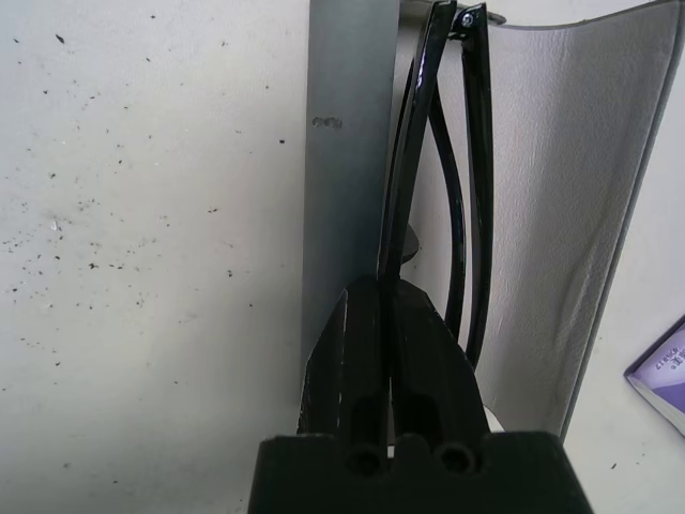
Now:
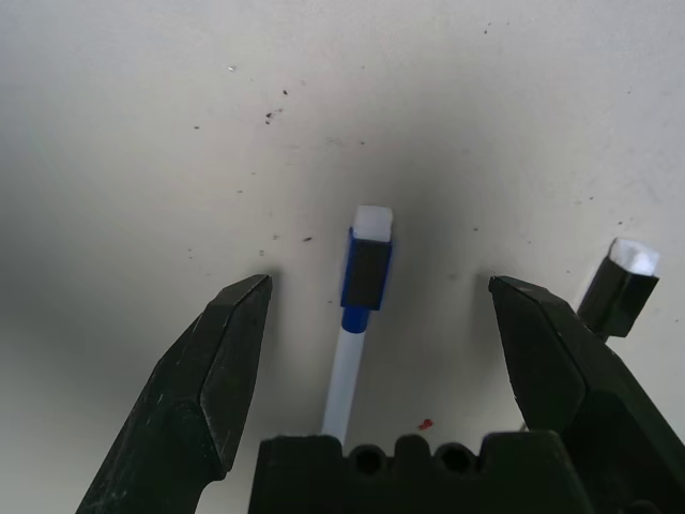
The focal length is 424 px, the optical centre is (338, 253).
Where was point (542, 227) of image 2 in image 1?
out of view
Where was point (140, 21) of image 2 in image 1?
out of view
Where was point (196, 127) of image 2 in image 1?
out of view
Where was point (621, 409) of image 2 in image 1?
on the gripper
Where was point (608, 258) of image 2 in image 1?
out of view
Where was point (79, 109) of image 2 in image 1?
out of view
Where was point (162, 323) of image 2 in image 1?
out of view
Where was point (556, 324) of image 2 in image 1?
on the gripper
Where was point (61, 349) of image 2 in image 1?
out of view
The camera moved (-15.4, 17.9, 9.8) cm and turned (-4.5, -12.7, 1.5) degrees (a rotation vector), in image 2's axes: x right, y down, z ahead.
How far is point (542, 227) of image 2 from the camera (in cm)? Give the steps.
In image 1: out of view, so can't triangulate
Depth by eye ≈ 13.0 cm
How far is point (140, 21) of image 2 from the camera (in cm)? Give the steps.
In image 1: out of view, so can't triangulate
Depth by eye ≈ 10.2 cm
